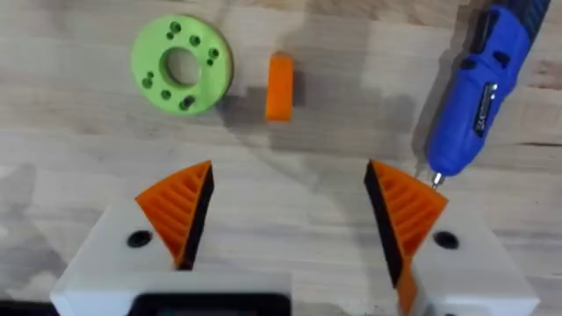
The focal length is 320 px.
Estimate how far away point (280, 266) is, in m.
0.407
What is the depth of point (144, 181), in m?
0.360
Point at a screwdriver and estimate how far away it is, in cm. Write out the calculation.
Location: (510, 22)
Edge pixels: (454, 78), (504, 99)
Span in pixels = sqrt((504 - 454)^2 + (99 - 78)^2) = 54 px
Actual span ≈ 4.8 cm
Depth = focal length * actual span / span in pixels = 320 * 4.8 / 54 = 28.4 cm
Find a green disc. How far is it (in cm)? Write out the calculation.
Location: (172, 32)
Edge pixels: (132, 65), (232, 65)
Span in pixels = 232 - 132 = 100 px
Actual span ≈ 9.1 cm
Depth = focal length * actual span / span in pixels = 320 * 9.1 / 100 = 29.1 cm
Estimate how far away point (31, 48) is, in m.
0.306
